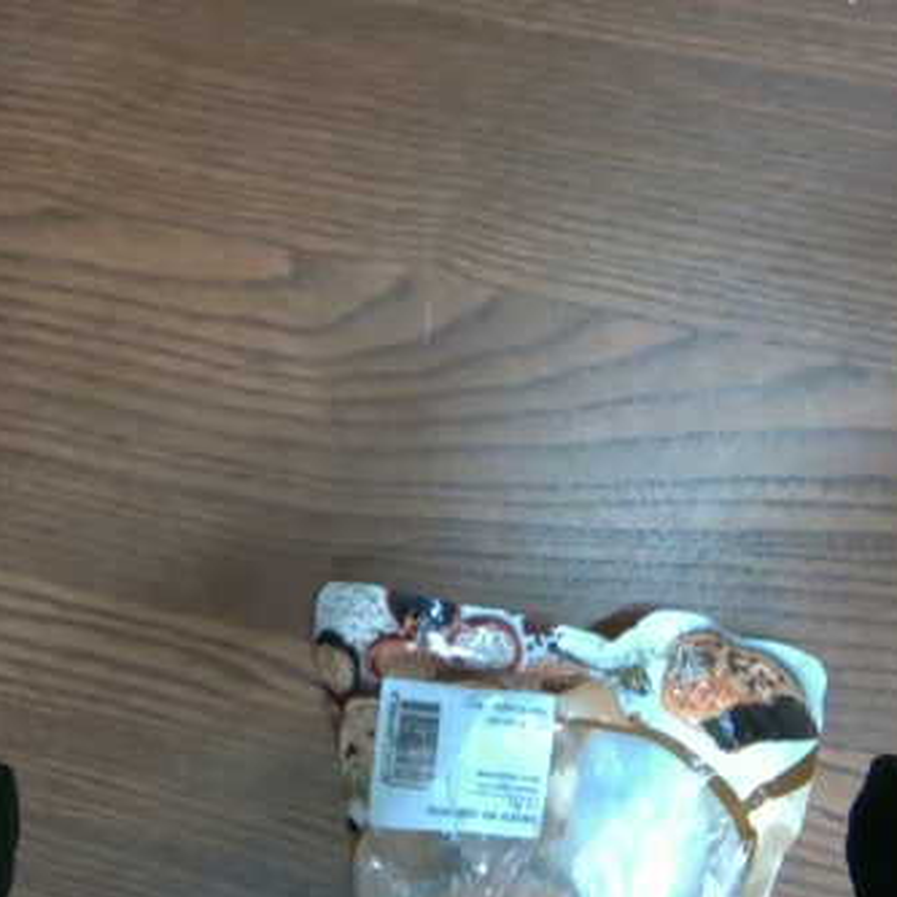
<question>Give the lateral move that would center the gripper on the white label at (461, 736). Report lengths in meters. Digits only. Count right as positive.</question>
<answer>0.011</answer>
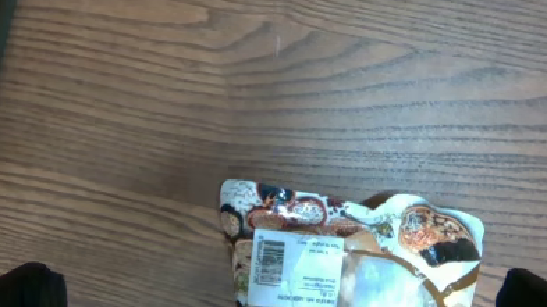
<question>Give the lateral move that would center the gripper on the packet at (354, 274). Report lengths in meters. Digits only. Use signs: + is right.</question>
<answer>0.043</answer>
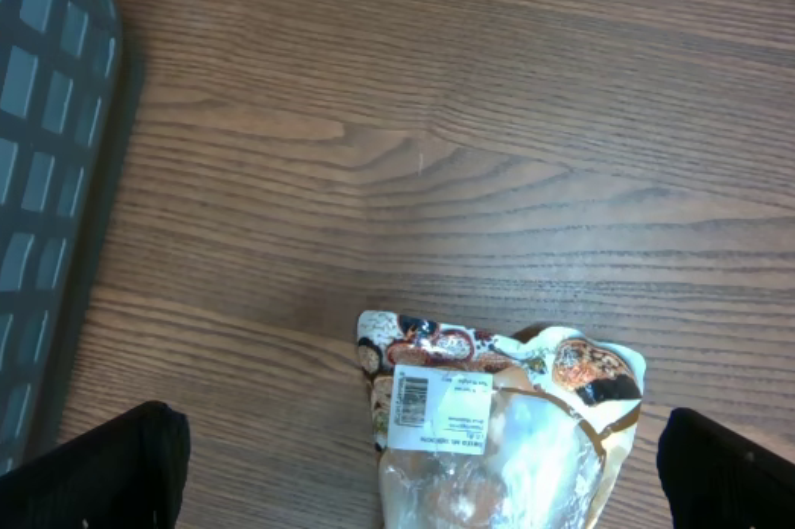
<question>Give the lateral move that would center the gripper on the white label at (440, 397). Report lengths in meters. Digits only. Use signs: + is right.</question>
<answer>0.011</answer>
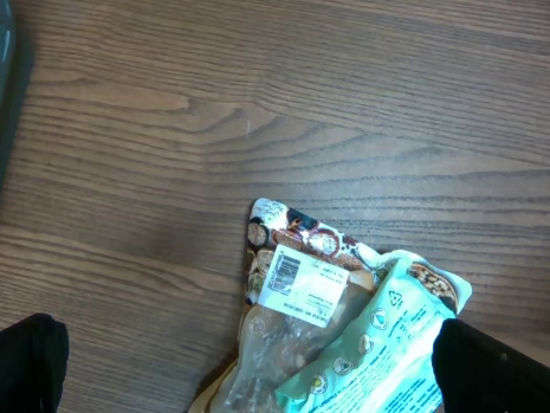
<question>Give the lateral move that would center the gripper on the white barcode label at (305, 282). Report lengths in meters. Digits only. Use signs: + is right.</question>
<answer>0.038</answer>
